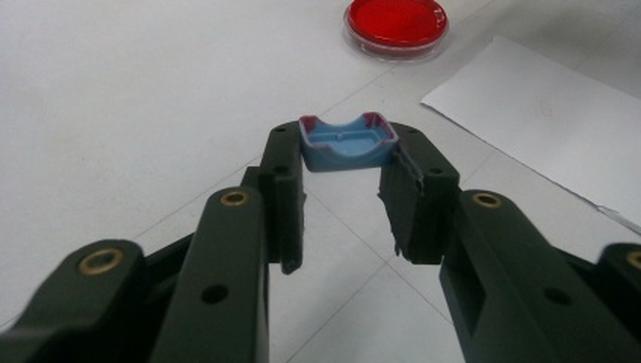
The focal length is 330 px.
From this vantage point, how far off is point column 475, row 204? (Unit: cm) Return JSON.
Answer: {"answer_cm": 7.6}
What is the direct line distance between point column 333, row 226 and point column 70, row 23? (Unit: cm) Return JSON.
Answer: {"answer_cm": 27.7}
ok so point column 280, row 315 and point column 70, row 23, which one is further away from the camera in this shot
Return JSON.
Answer: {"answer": "point column 70, row 23"}
Point column 111, row 345 — depth? (Unit: cm) Return JSON.
Answer: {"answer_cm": 5.0}
which is deeper point column 333, row 226 or point column 570, row 153
Return JSON.
Answer: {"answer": "point column 570, row 153"}
Q: distance between point column 570, row 153 and point column 280, row 315? (Unit: cm) Return JSON.
Answer: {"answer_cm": 18.9}
In three-dimensional space, how far apart are point column 275, row 188 and point column 475, row 204? (Unit: cm) Return JSON.
Answer: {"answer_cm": 4.7}
how far away is point column 275, row 188 from the camera in this shot
(Unit: cm) Return JSON.
Answer: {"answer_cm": 8.0}
